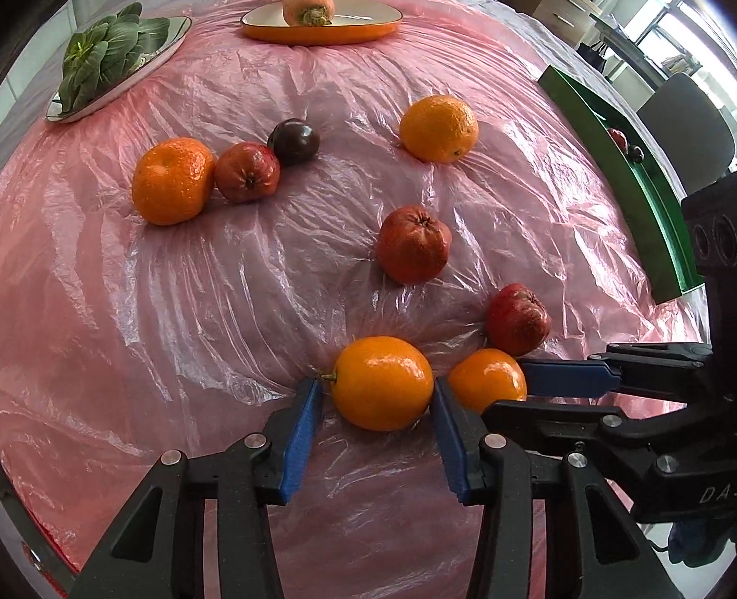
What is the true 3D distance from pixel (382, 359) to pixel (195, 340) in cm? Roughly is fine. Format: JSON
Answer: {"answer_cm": 7}
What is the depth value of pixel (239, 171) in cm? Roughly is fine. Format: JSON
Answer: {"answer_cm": 11}
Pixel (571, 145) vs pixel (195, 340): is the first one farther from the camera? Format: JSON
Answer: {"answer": true}
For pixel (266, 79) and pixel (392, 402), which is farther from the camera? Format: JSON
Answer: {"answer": "pixel (266, 79)"}
